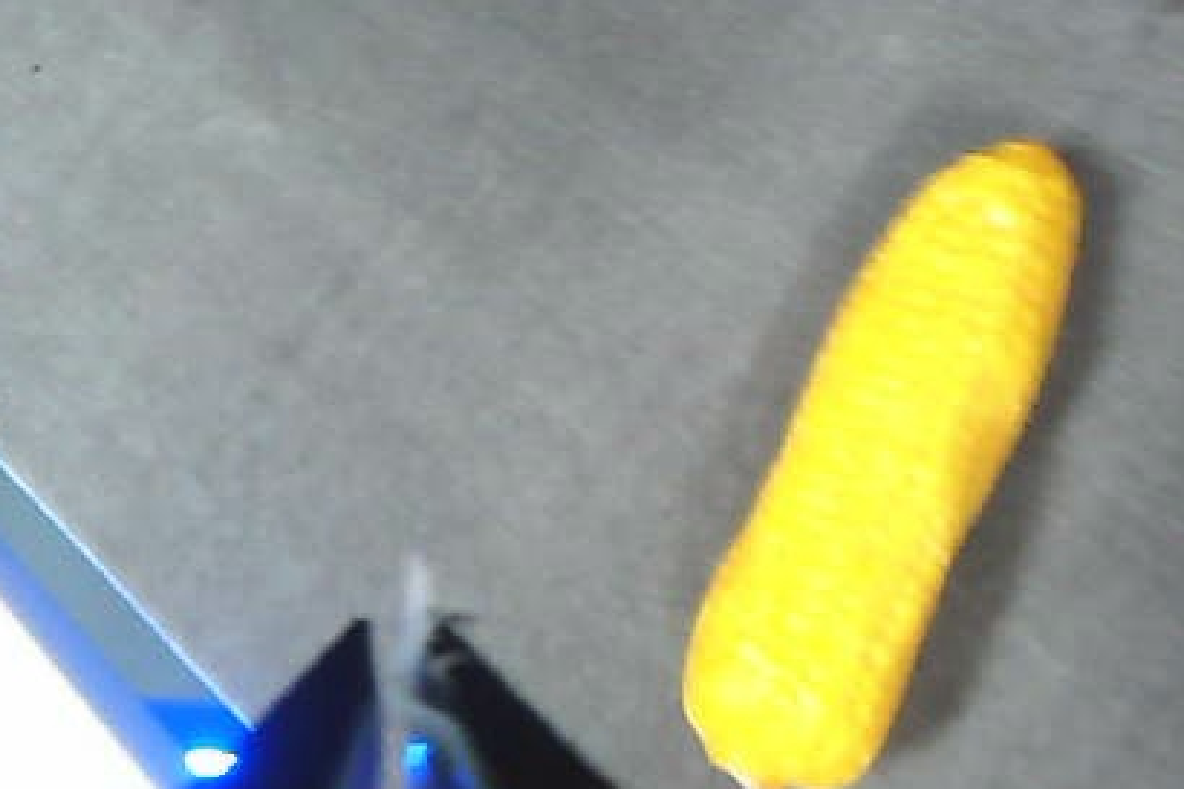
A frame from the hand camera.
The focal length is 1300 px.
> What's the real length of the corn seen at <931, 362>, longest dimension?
roughly 0.137 metres
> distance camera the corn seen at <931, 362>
roughly 0.246 metres
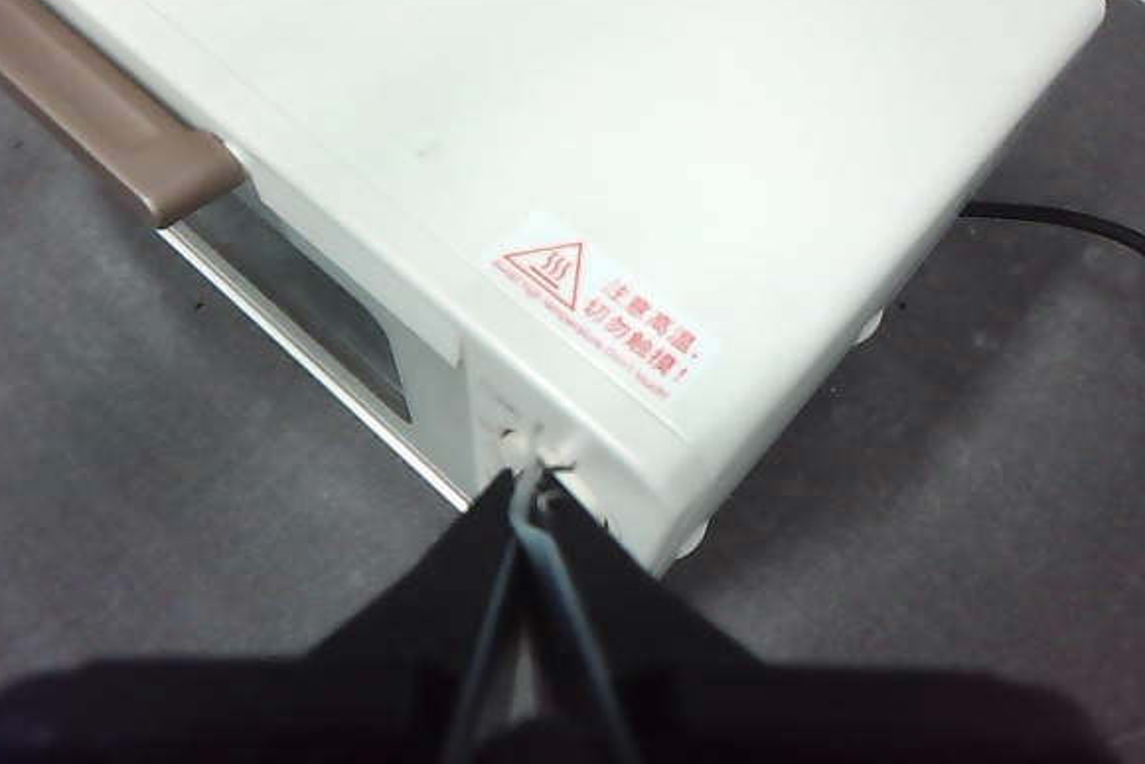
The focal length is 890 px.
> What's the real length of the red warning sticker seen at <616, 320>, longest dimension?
roughly 0.051 metres
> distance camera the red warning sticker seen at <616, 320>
roughly 0.192 metres
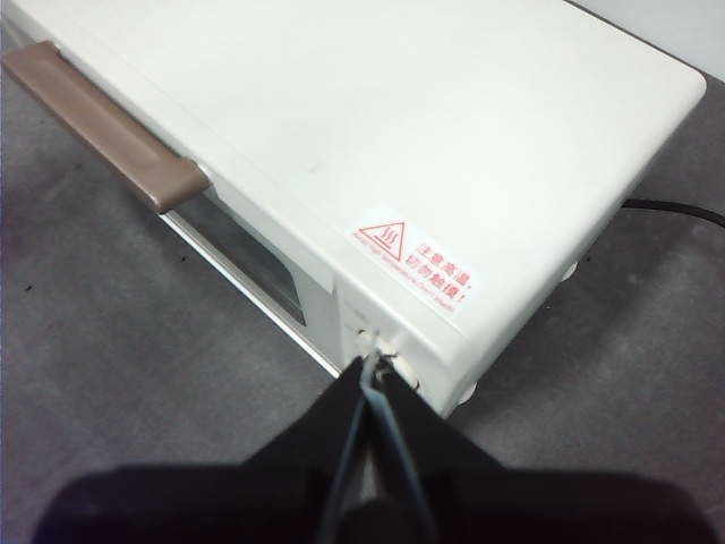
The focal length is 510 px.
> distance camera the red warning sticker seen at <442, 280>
roughly 0.189 metres
